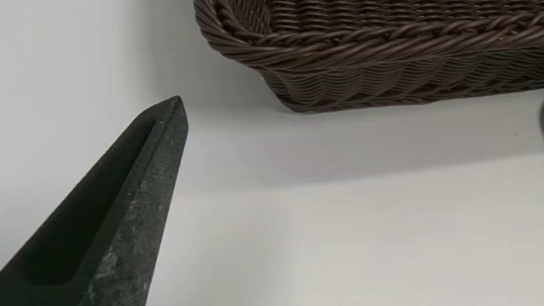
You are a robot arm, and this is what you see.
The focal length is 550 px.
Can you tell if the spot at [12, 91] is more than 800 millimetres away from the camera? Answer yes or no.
No.
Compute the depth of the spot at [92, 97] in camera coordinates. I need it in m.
~0.37 metres.
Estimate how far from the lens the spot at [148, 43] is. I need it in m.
~0.39 metres.
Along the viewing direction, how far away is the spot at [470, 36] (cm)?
~24 centimetres.
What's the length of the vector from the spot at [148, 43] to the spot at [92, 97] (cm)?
~5 centimetres.
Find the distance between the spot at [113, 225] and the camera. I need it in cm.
~8 centimetres.
